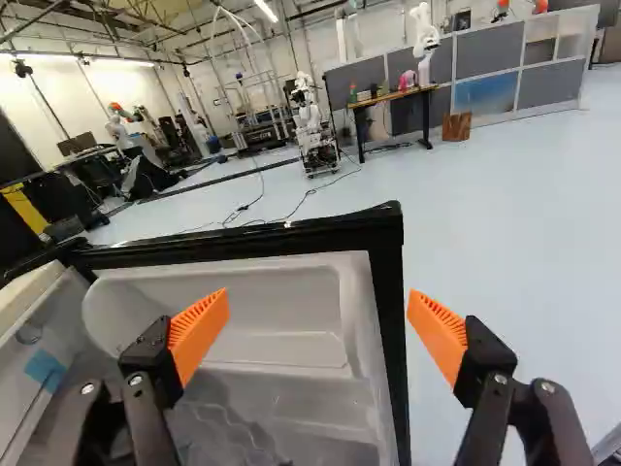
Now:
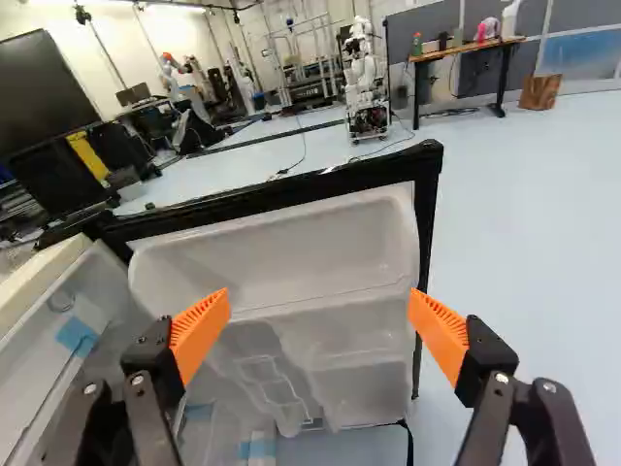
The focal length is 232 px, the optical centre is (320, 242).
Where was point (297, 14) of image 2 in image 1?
[245, 69]
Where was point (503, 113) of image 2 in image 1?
[430, 145]
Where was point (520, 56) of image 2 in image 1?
[437, 99]
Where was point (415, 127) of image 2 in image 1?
[361, 161]
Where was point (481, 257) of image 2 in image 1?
[431, 265]
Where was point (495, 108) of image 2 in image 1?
[423, 142]
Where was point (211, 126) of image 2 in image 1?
[164, 171]
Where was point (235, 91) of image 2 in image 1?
[188, 137]
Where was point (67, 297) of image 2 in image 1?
[35, 329]
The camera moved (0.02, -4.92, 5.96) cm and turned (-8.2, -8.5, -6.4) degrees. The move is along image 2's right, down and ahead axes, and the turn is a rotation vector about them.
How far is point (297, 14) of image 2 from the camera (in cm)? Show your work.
Same point in image 1: (245, 69)
Lens distortion: small
Corrected for the turn = (245, 69) rotated by (8.2, 8.5, 6.4) degrees = (298, 11)
Parallax in y = 11 − 14 = -3 px, too small to triangulate
Depth by eye ≈ 573.4 cm
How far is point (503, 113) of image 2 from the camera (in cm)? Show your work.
Same point in image 1: (430, 145)
Lens distortion: small
Corrected for the turn = (430, 145) rotated by (8.2, 8.5, 6.4) degrees = (501, 109)
Parallax in y = 109 − 113 = -4 px, too small to triangulate
Depth by eye ≈ 254.3 cm
